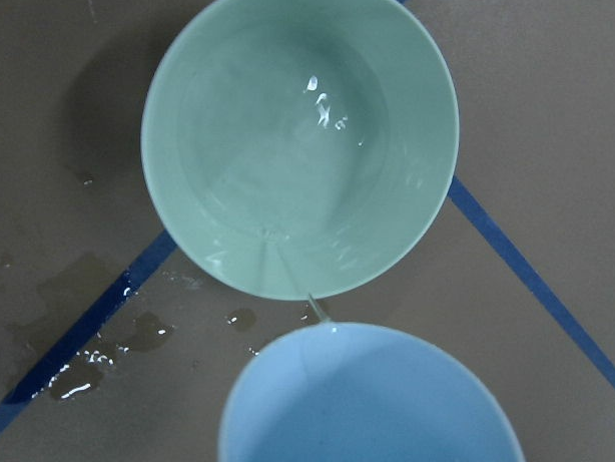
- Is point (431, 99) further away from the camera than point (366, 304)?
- No.
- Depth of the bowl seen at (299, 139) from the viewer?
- 208 millimetres.
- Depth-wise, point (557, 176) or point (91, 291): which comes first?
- Point (91, 291).
